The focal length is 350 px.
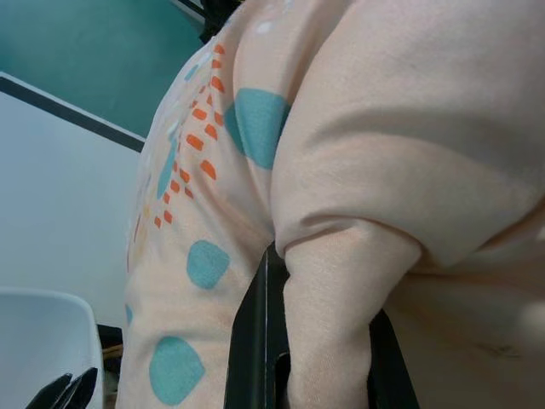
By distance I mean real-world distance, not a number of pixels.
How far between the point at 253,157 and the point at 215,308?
0.155 ft

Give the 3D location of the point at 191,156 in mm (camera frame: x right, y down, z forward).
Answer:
(-30, -16, 128)

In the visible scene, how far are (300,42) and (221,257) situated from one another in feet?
0.220

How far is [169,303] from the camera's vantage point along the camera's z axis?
4.56 inches

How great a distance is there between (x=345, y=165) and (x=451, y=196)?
2.0 cm

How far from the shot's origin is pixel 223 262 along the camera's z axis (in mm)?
109

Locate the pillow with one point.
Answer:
(340, 280)

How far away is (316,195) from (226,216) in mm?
54

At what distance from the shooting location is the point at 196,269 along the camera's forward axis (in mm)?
115

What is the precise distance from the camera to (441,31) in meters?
0.061

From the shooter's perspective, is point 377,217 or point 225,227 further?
point 225,227

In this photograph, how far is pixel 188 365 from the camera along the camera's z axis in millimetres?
100

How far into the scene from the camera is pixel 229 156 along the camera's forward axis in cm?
11.2

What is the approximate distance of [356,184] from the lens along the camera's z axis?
0.062 metres

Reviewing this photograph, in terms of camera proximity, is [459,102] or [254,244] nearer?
[459,102]

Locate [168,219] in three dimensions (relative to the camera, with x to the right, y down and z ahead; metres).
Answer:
(-0.040, 0.007, 0.133)

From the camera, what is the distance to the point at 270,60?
96 mm
